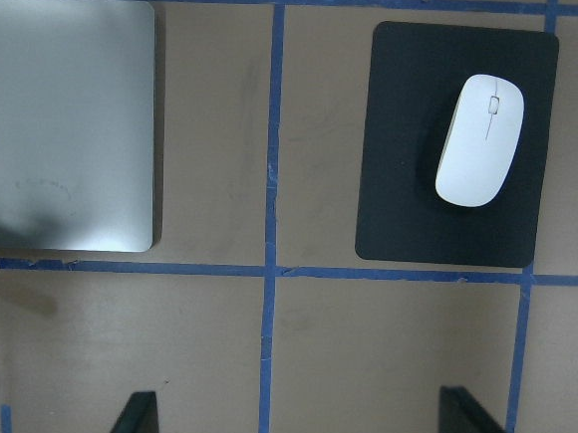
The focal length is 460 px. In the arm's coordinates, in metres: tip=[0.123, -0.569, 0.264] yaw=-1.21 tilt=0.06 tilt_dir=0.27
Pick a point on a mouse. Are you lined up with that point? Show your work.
Mouse: pixel (483, 133)
Spot straight below the gripper: (273, 280)
Offset right in the picture ≈ 0.179 m
Offset up in the picture ≈ 0.126 m
Picture right, in the arm's axes = (cos(yaw), sin(yaw)) = (cos(-1.21), sin(-1.21)) = (0.353, -0.936)
Picture up, in the arm's axes = (-sin(yaw), cos(yaw)) = (0.936, 0.353)
Move = offset right * picture right + offset up * picture up = 0.179 * (0.353, -0.936) + 0.126 * (0.936, 0.353) = (0.181, -0.123) m
Goal = tip + move = (0.123, -0.569) + (0.181, -0.123) = (0.304, -0.692) m
Distance to move = sqrt(0.181^2 + (-0.123)^2) = 0.219 m
Lined up (within 0.02 m)? 0.219 >= 0.02, so no
